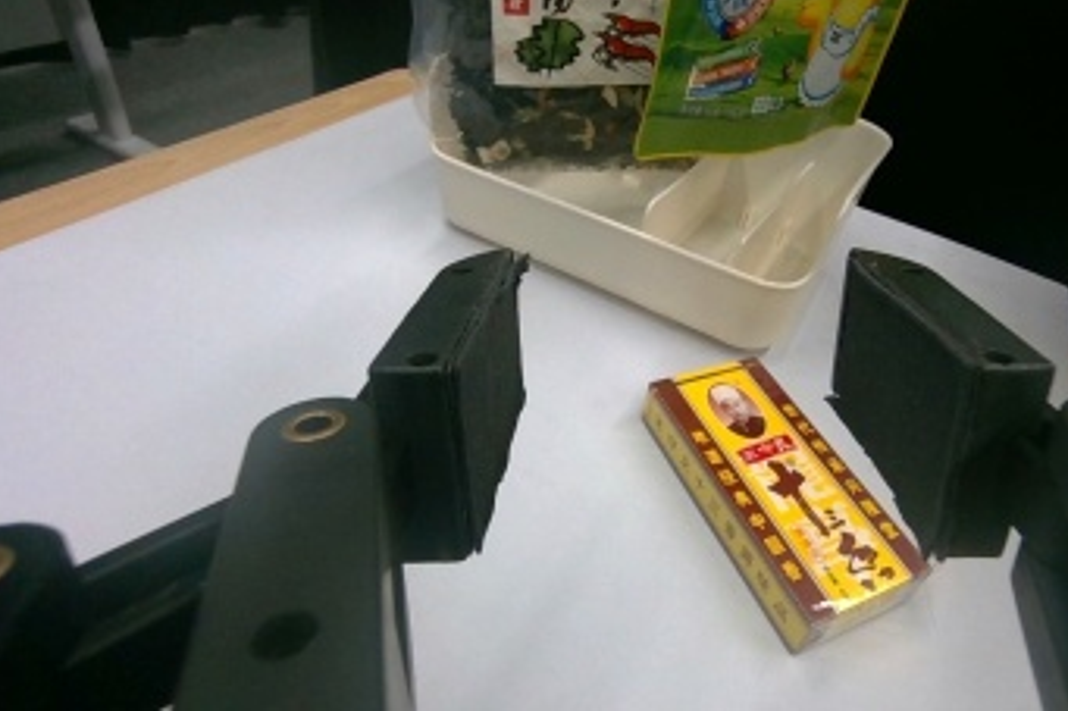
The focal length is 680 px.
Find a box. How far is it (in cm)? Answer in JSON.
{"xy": [825, 555], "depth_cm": 24.7}
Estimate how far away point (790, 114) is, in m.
0.341
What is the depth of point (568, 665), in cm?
22.4
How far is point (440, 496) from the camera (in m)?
0.082
